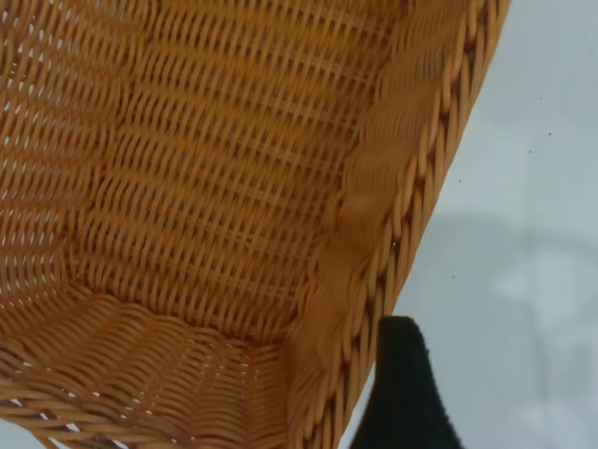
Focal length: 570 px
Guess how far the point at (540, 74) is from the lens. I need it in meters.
It's 0.295 m away.
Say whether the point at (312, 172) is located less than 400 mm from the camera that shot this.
yep
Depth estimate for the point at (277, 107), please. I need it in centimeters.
It's about 29.4 cm away.
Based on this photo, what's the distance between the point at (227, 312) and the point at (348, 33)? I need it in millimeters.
About 157 mm.
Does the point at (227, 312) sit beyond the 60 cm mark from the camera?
nope
